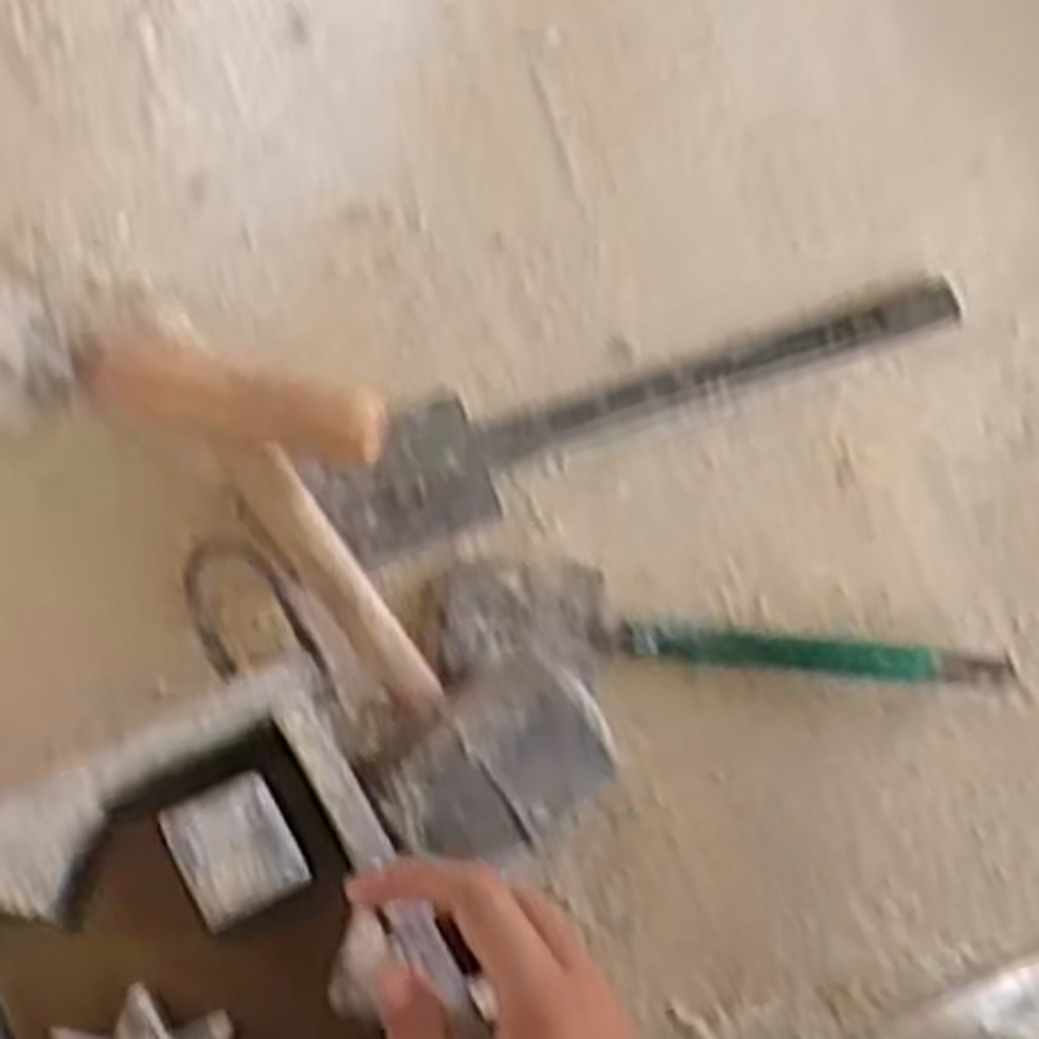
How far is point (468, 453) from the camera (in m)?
0.690
